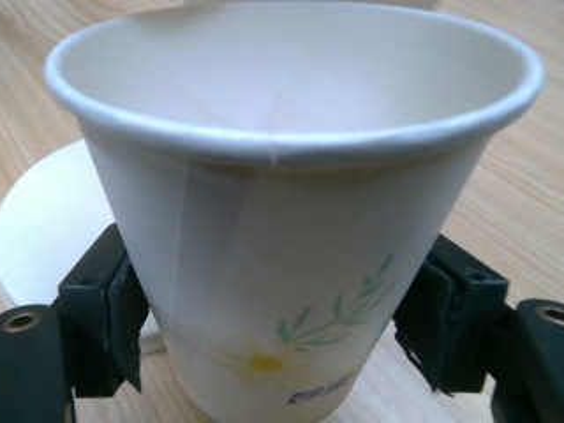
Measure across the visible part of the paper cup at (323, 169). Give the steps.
Physical size ≈ 6.2 cm
Edge pixels: (131, 255), (543, 72)
Size in the image = √((543 − 131)² + (255 − 72)²) = 451 px
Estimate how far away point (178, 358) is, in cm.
7.9
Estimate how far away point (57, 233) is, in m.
0.143
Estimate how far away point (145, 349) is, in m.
0.126
